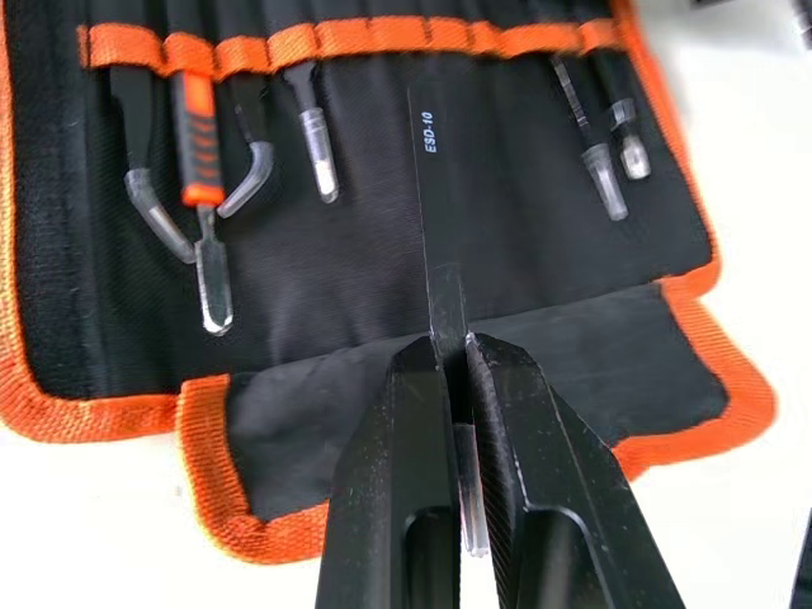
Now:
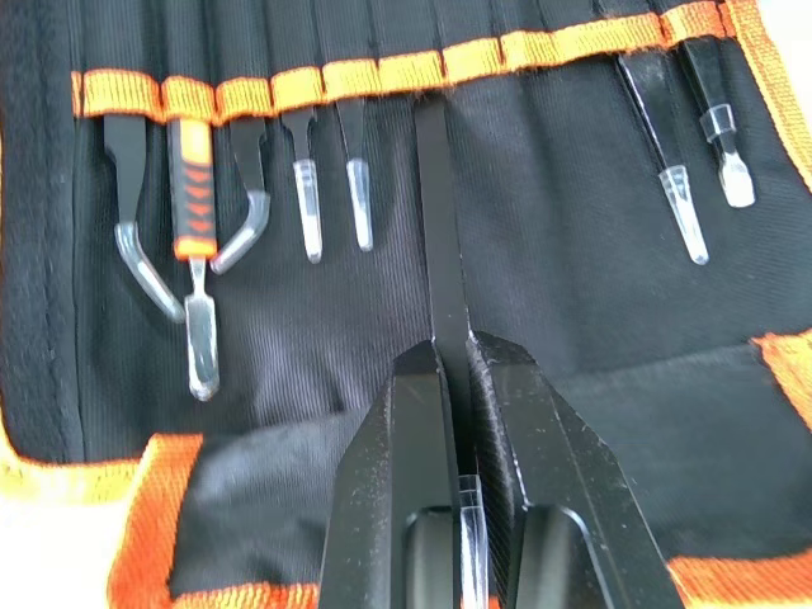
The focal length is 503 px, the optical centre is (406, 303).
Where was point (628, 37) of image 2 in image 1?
[559, 40]
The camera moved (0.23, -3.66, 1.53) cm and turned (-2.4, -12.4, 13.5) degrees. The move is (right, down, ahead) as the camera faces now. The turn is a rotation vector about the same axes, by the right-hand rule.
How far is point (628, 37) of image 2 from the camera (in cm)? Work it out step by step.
In image 1: (559, 40)
Lens distortion: small
With the camera's turn undone = (559, 40) rotated by (2.4, 12.4, -13.5) degrees = (614, -56)
Disparity in y = -56 - 37 = -93 px
Pixels from centre = -56 - 303 = -359 px
Depth = (focal length * move down - pixels from centre * move ahead) / disparity = (503 * (-3.66) - (-359) * 1.53) / (-93) = (-1840.98 - (-549.27)) / (-93) = -1291.71 / (-93) = 13.9 cm
